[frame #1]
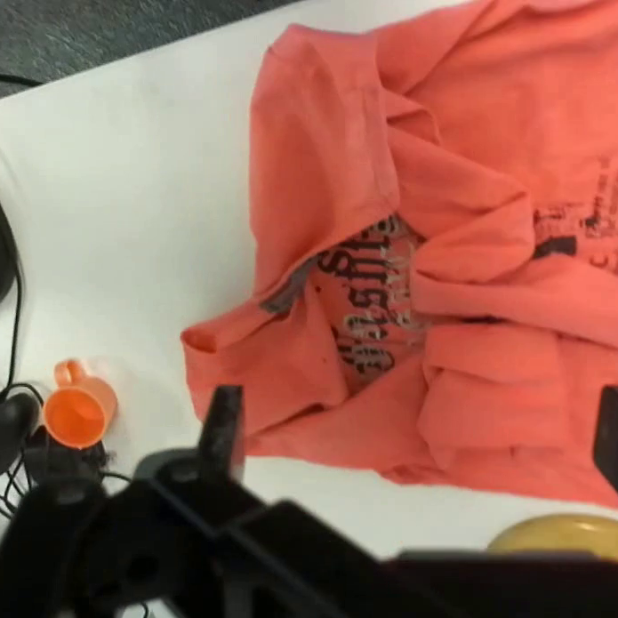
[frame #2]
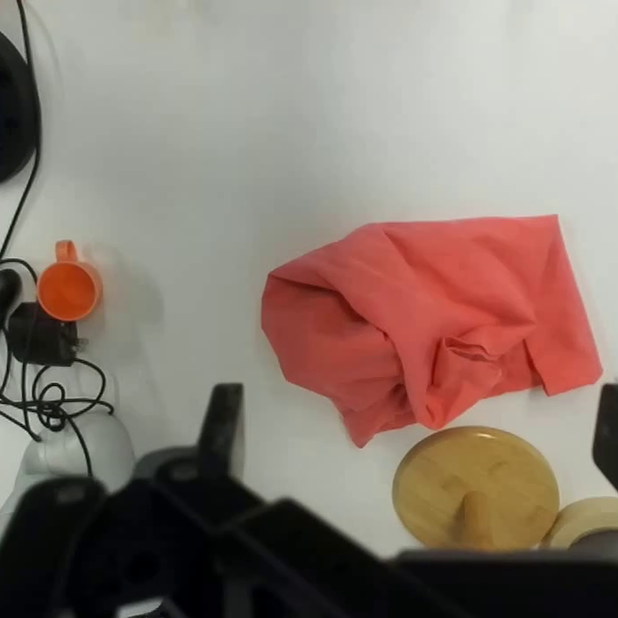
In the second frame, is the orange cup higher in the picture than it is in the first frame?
yes
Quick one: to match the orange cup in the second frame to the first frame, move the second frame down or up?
down
